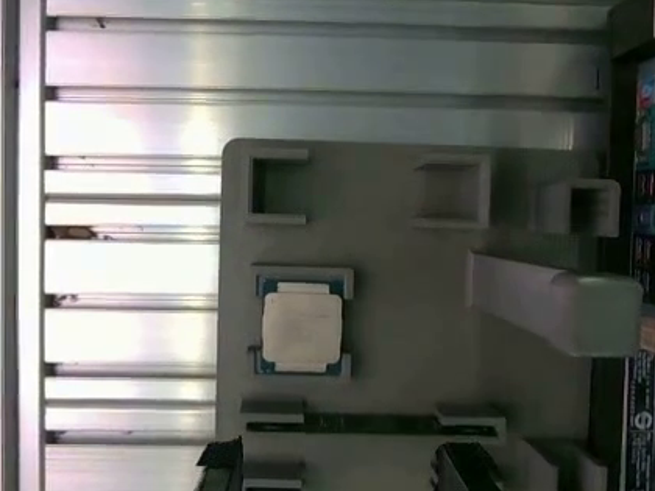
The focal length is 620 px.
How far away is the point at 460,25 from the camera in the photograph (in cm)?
35.5

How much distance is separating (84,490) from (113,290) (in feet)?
0.391

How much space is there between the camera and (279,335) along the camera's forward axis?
1.107ft

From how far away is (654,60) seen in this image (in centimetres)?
32.9

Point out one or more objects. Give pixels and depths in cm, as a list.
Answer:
- cpu (303, 328): 33.8 cm
- upright post (548, 301): 23.4 cm
- grey tray (414, 314): 35.7 cm

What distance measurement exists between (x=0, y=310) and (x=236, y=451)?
0.261m

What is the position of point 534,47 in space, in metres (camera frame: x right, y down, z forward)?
(0.120, -0.115, 0.358)

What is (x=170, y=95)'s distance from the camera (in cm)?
34.7

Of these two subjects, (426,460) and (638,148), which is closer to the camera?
(638,148)

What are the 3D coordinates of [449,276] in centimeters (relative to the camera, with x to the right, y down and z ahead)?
(7.0, 1.8, 35.7)

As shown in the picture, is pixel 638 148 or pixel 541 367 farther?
pixel 541 367

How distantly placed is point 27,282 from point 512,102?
299mm

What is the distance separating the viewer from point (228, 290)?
348 millimetres

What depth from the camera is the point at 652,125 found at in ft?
1.086

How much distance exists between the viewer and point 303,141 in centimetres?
34.8

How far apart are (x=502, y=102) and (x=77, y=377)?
11.61 inches

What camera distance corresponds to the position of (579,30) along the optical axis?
360 mm
